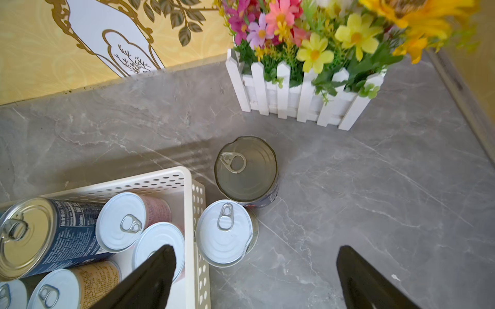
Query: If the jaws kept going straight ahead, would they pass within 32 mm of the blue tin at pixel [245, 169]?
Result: yep
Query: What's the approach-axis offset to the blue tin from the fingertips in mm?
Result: 108
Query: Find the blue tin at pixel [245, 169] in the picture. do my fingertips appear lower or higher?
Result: lower
